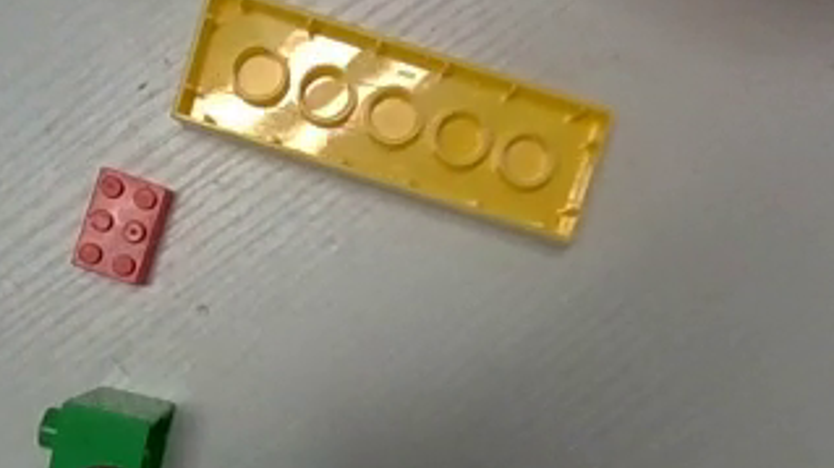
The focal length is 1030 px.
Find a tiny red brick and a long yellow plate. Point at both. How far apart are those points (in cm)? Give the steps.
Tiny red brick: pixel (124, 220), depth ≈ 23.8 cm
Long yellow plate: pixel (317, 90), depth ≈ 23.5 cm
Gap across the image ≈ 5.4 cm
Depth gap = 23.8 − 23.5 = 0.3 cm
Straight-line distance = √(gap across the image² + depth gap²) = √(5.4² + 0.3²) = 5.4 cm
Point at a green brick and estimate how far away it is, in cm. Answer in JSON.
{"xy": [108, 424], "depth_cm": 21.8}
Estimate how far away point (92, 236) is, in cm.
23.8
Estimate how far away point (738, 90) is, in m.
0.243
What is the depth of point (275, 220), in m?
0.245
